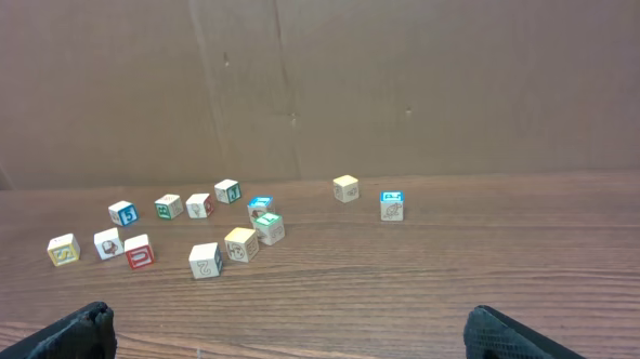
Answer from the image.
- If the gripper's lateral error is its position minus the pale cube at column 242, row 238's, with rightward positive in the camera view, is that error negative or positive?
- Positive.
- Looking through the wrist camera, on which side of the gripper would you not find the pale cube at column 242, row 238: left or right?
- Right.
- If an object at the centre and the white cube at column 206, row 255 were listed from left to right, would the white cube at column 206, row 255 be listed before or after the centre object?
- Before.
